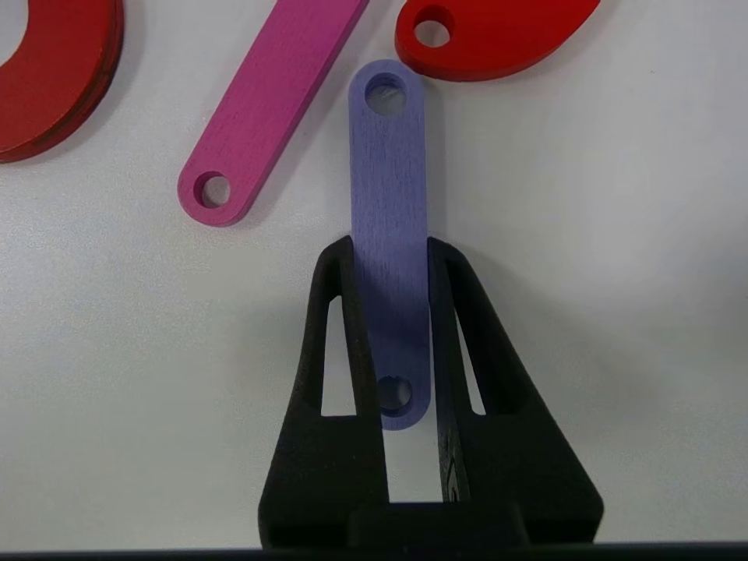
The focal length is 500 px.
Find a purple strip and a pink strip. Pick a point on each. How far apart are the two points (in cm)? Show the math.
Purple strip: pixel (387, 195), depth ≈ 11.8 cm
Pink strip: pixel (272, 102), depth ≈ 11.9 cm
Offset in the image plane ≈ 3.5 cm
Depth offset = 11.9 − 11.8 = 0.1 cm
Total distance = √(offset in the image plane² + depth offset²) = √(3.5² + 0.1²) = 3.5 cm
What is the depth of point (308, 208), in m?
0.122
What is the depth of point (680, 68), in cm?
11.3
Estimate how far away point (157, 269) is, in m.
0.124
